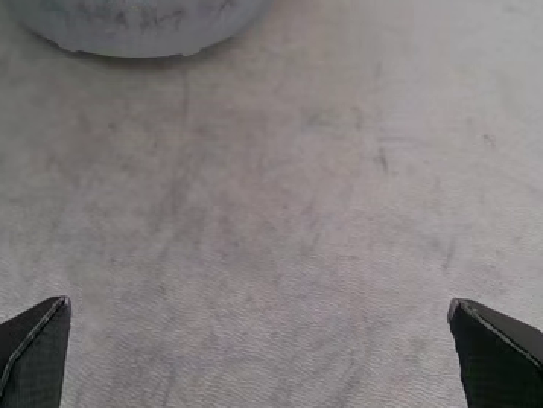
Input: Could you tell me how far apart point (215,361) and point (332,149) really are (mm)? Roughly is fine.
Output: 72 mm
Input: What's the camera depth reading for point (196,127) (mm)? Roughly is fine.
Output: 172 mm
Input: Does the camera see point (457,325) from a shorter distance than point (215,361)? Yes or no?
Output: Yes
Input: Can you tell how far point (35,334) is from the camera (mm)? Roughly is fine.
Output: 82 mm
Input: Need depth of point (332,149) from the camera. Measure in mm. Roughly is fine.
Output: 177 mm
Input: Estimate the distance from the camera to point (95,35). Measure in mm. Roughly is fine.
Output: 162 mm
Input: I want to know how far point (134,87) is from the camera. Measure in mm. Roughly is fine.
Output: 175 mm
